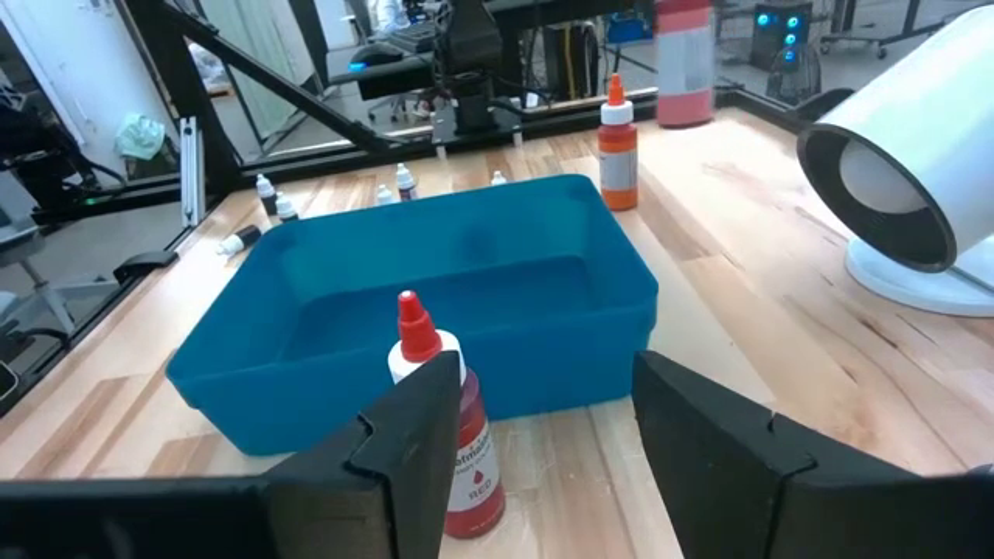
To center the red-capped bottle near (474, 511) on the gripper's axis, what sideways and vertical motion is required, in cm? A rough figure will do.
The gripper should go 2 centimetres to the left and 11 centimetres down.

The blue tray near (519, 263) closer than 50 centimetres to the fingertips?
yes

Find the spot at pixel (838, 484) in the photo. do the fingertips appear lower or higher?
The fingertips are higher in the photo.

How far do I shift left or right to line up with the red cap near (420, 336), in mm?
35 millimetres to the left, more or less.

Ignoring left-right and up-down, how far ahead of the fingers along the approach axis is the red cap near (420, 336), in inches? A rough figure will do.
2 inches from the fingertips.

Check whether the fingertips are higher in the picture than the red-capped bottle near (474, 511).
Yes.

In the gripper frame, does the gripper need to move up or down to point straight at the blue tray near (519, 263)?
In the end effector's frame, pointing straight at the blue tray near (519, 263) requires the gripper to move down.

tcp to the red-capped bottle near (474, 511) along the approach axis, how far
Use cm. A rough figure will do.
7 centimetres along the approach axis.

